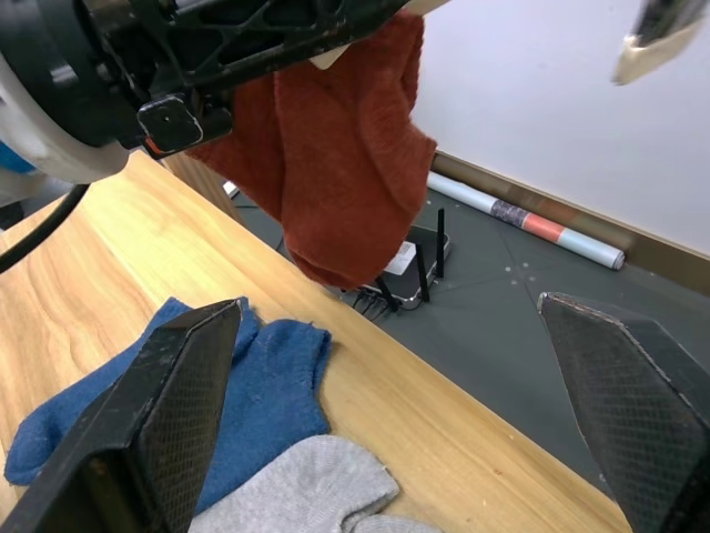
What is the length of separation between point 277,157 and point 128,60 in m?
0.070

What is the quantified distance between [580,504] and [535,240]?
97.4 cm

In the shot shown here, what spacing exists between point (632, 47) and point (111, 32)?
124mm

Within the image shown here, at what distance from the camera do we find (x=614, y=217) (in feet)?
3.171

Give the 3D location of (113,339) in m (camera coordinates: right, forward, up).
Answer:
(-0.199, 0.354, -0.062)

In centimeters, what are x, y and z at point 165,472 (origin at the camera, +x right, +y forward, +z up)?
(-2.9, 6.5, -3.1)

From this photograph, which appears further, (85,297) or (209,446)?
(85,297)

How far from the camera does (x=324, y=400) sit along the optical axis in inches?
10.91

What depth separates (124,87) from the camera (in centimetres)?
11.1

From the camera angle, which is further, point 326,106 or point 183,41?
point 326,106

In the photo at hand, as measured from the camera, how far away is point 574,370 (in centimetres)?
9.0

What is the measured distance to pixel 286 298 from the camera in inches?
13.37

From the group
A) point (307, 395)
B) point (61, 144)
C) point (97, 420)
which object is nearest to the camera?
point (97, 420)

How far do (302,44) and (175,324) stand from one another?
0.070 m

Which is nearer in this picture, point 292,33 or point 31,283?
point 292,33

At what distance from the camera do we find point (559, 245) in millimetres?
1075

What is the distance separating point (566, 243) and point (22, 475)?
3.518 ft

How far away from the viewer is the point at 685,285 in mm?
930

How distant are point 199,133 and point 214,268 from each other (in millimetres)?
288

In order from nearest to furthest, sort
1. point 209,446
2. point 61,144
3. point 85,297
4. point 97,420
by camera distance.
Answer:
1. point 97,420
2. point 209,446
3. point 61,144
4. point 85,297

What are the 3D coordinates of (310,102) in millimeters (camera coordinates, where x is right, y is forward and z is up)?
(-16, 150, 56)

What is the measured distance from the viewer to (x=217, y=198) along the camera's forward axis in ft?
1.782

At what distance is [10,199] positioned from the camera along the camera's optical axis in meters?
0.131
